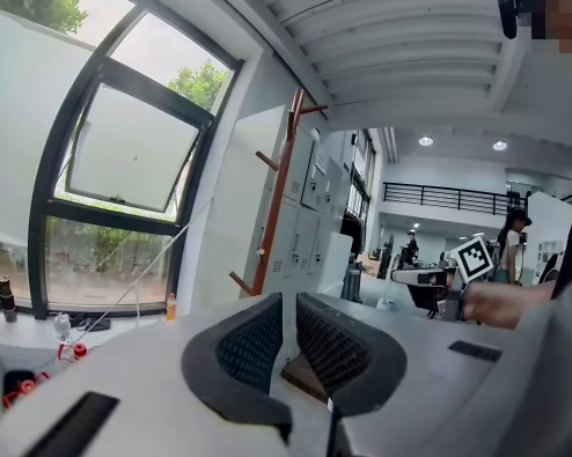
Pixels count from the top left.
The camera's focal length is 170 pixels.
Is the point at (303, 244) out past 2.4 m from the camera? Yes or no? No
Is the coat stand at (279, 186) or the point at (169, 190) the nearer one? The coat stand at (279, 186)
For this image, determine the depth of the point at (199, 142). A rough figure will do. Roughly 1.16 m
I need to know which of the point at (160, 119) and the point at (425, 97) is farther from the camera. The point at (425, 97)
does the point at (229, 279) exceed 1 m in distance from the camera
Yes or no? No
please estimate depth for the point at (408, 135)
A rough figure will do. Roughly 5.30 m
how far apart the coat stand at (279, 186) and the point at (408, 135)
A rough figure will do. Roughly 7.50 m
